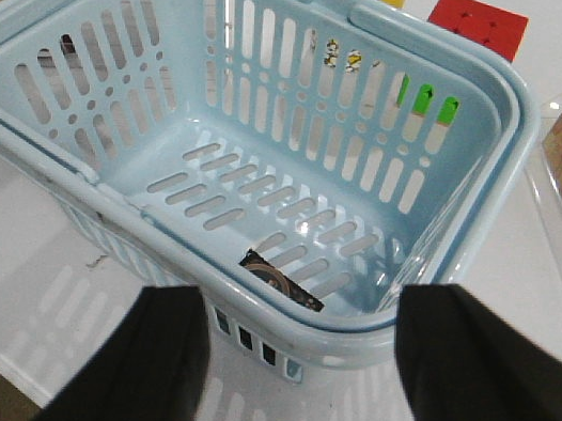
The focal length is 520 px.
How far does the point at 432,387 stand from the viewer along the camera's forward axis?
0.09 metres

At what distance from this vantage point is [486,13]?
20.09 inches

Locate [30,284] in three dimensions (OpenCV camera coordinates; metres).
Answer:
(-0.199, 0.058, 0.428)

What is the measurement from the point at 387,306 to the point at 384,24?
184mm

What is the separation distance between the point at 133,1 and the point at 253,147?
0.17 m

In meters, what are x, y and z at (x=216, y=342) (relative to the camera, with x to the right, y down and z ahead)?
(-0.049, 0.100, 0.409)

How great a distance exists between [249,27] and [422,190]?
0.633 feet

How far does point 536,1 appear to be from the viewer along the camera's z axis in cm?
68.3

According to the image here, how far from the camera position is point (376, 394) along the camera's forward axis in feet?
1.30

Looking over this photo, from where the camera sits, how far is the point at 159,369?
0.09 metres

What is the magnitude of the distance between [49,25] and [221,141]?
0.649ft

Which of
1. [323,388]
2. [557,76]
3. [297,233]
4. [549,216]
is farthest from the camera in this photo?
[557,76]

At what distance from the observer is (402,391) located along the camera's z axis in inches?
15.67

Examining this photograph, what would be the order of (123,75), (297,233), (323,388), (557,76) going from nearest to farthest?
(323,388)
(123,75)
(297,233)
(557,76)

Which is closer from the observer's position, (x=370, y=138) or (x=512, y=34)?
(x=370, y=138)

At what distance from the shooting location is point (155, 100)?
19.03 inches

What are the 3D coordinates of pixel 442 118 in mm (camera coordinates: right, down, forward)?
(125, -71, 401)

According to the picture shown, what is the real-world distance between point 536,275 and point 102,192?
37.2 centimetres

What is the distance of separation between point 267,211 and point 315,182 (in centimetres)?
5.4

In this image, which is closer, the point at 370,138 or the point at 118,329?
the point at 118,329

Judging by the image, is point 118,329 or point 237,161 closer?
point 118,329

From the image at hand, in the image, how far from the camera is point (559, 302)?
0.44 metres

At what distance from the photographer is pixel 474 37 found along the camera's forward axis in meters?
0.49
